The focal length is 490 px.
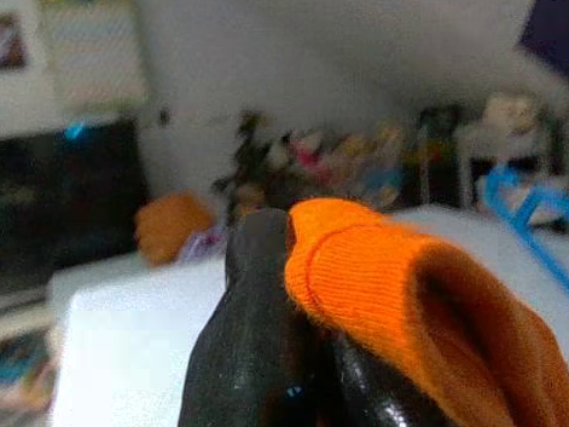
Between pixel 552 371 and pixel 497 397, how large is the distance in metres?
0.015

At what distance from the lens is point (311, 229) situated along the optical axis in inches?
2.87

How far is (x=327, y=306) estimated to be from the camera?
0.201 feet

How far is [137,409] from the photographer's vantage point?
1.559ft

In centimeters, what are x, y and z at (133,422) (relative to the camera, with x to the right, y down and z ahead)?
(-14.4, 19.9, 45.6)

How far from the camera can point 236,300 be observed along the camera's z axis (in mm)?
66

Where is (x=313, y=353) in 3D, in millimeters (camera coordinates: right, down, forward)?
(4, 18, 62)

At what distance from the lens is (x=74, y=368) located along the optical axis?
574mm

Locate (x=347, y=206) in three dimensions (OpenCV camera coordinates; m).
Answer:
(0.010, -0.001, 0.080)

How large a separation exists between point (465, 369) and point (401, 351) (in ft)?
0.033

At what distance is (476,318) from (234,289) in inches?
1.26

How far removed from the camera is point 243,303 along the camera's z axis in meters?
0.064

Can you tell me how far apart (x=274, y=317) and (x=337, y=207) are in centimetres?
2.4

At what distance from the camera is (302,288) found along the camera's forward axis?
6.4 centimetres

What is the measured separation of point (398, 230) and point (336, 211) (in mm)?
16

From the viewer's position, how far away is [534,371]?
0.064 m

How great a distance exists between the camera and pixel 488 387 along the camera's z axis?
0.200 ft

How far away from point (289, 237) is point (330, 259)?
17 millimetres
